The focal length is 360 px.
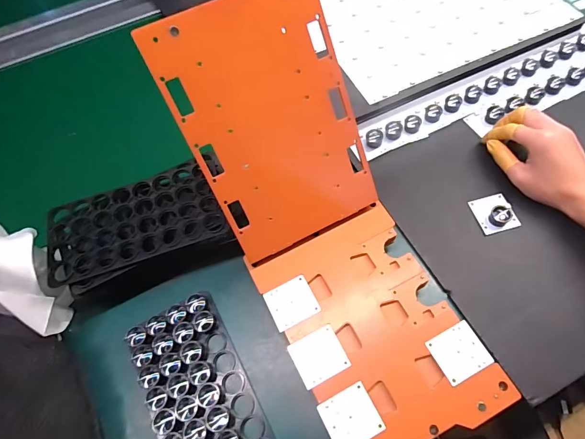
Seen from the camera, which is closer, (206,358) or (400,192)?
(206,358)

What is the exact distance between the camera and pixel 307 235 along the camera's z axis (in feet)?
1.310

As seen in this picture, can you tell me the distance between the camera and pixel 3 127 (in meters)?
0.749

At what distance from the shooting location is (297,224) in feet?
1.277

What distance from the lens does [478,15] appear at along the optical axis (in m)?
0.569

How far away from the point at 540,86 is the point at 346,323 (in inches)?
16.98

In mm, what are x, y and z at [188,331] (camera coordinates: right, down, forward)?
(-111, 121, 389)

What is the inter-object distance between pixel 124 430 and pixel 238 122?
1.066 ft

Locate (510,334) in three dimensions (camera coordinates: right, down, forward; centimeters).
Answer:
(22.8, 12.0, 36.7)

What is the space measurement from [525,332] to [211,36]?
419 millimetres

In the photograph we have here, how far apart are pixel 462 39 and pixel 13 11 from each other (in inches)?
55.10

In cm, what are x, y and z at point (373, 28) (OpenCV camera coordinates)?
(13.2, -30.7, 58.7)

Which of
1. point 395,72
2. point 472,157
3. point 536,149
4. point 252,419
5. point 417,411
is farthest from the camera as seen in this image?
point 395,72

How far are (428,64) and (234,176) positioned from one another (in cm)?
36.4

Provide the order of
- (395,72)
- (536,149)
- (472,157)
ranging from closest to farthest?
(536,149)
(472,157)
(395,72)

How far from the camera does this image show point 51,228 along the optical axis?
411 mm

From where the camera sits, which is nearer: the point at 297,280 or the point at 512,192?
the point at 297,280

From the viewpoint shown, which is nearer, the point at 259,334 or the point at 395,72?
the point at 259,334

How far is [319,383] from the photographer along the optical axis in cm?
33.7

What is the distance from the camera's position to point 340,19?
0.600 m

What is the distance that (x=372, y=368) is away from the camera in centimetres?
34.0

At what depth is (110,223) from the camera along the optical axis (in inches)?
16.18

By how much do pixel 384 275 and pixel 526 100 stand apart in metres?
0.335
